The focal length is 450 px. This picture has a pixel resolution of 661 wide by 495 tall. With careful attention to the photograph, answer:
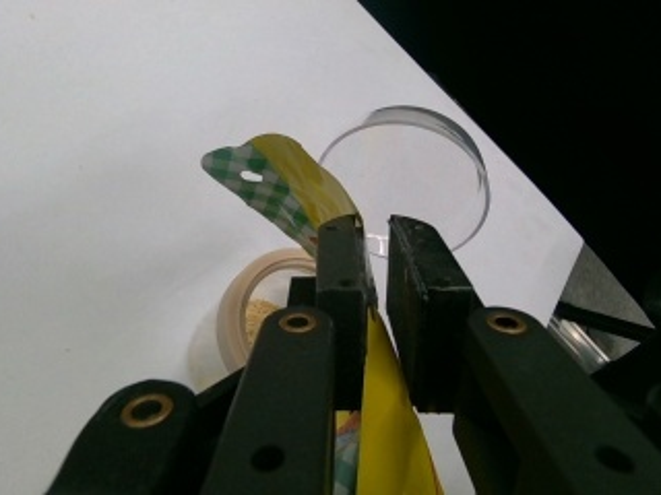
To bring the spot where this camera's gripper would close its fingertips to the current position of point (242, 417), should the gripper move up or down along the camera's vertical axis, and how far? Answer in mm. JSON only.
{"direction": "down", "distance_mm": 19}

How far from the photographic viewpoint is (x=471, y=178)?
7.38 inches

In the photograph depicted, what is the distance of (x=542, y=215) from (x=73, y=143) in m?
0.449

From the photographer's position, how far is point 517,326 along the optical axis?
0.075 meters

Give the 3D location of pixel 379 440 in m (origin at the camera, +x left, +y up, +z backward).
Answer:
(-0.009, -0.036, -0.084)

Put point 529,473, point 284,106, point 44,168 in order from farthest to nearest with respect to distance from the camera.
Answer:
point 284,106, point 44,168, point 529,473

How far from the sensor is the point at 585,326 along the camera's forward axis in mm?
1401

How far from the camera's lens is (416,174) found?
7.82 inches

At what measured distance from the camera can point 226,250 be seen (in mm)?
316

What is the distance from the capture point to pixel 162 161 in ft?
1.050

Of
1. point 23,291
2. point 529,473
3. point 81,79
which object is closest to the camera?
point 529,473

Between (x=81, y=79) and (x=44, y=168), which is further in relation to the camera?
(x=81, y=79)

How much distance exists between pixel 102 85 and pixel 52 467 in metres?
0.250

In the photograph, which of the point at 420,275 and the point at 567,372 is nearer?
the point at 567,372

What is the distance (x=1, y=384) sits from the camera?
23.1cm

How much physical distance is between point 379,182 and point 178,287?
159 millimetres

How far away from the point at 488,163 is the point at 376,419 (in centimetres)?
44.8

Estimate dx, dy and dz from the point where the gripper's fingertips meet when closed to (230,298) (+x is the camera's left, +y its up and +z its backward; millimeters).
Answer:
(56, -22, -98)

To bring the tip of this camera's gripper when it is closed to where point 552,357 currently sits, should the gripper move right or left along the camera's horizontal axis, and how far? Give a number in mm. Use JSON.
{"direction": "right", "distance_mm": 24}

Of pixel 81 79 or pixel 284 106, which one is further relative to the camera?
pixel 284 106

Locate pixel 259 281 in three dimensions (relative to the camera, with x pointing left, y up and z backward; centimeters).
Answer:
(3.5, -1.7, -21.8)

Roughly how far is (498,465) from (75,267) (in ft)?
0.882

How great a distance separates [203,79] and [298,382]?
0.354 meters

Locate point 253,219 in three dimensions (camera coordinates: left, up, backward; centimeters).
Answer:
(5.8, 2.1, -33.5)

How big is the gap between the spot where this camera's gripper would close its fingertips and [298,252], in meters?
0.124

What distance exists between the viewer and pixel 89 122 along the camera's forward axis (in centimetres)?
30.8

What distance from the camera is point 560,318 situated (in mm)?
1408
